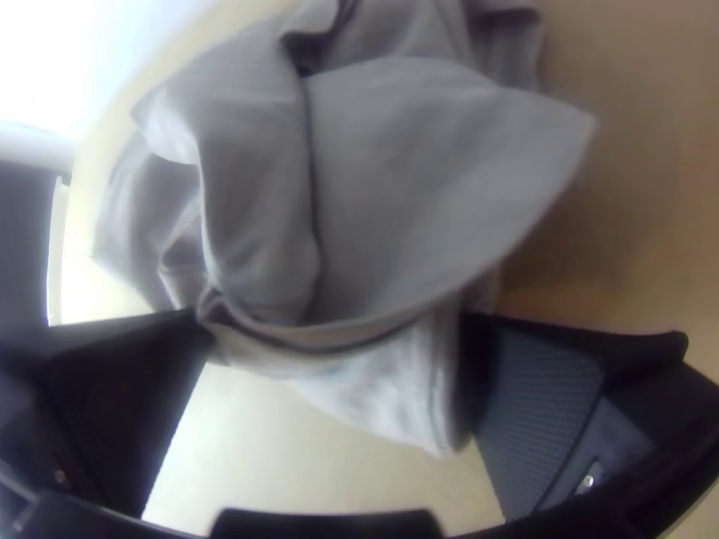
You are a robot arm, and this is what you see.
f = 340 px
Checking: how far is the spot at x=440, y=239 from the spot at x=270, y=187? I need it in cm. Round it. 5cm
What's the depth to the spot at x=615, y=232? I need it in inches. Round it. 4in
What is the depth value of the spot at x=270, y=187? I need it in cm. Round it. 9cm
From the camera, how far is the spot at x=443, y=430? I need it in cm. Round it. 8cm
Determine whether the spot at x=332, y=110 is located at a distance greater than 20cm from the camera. No
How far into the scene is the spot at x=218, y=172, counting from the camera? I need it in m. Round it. 0.08m
